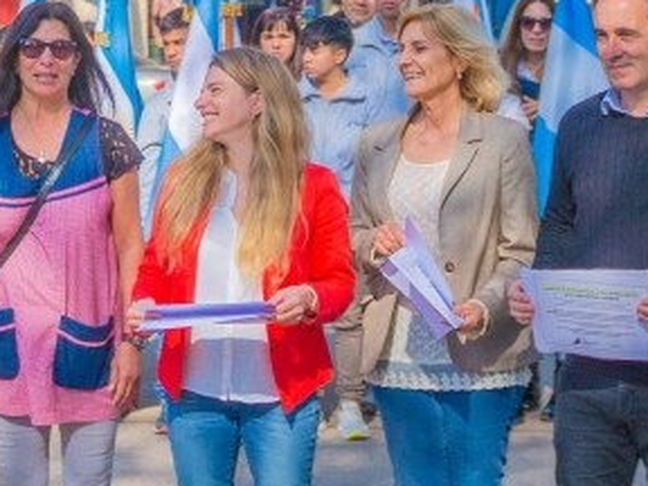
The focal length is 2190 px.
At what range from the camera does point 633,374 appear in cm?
527

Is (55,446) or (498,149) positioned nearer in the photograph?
(498,149)

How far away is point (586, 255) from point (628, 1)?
2.04 ft

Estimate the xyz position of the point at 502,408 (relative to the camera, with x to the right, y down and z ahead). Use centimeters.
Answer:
(47, 44, 590)

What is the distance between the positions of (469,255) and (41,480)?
129cm

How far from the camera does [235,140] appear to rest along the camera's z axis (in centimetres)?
573

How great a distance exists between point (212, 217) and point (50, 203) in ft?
1.50

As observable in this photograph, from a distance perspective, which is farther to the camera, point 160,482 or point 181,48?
point 181,48

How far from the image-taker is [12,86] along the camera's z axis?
597cm

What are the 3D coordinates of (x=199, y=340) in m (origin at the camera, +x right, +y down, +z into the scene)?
(-0.32, 0.25, 5.63)

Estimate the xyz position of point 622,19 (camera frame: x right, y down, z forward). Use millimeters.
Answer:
(708, -534, 5292)

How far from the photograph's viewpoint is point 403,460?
5.93m

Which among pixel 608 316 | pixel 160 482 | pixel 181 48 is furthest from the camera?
pixel 181 48

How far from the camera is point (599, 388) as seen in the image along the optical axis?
5.31 metres

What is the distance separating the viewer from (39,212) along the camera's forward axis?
5813 millimetres

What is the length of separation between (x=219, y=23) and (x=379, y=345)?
4.31 m

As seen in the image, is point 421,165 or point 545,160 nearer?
point 421,165

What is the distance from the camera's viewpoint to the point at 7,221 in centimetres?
582

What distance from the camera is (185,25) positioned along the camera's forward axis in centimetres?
1001

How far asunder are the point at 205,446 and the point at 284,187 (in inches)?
27.4

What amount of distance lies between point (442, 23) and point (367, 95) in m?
2.96

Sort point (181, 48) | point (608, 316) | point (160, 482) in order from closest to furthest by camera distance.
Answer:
1. point (608, 316)
2. point (160, 482)
3. point (181, 48)

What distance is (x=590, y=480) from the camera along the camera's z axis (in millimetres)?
5341
